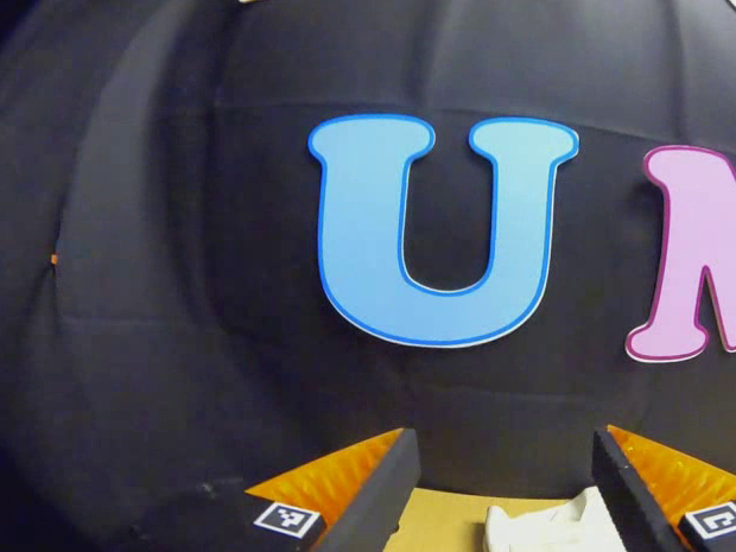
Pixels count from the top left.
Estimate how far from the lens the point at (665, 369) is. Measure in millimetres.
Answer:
333 mm
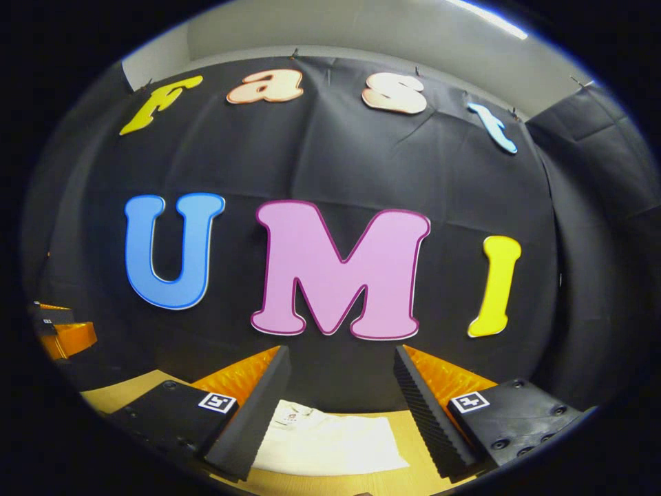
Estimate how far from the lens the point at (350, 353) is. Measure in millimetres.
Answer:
419 mm
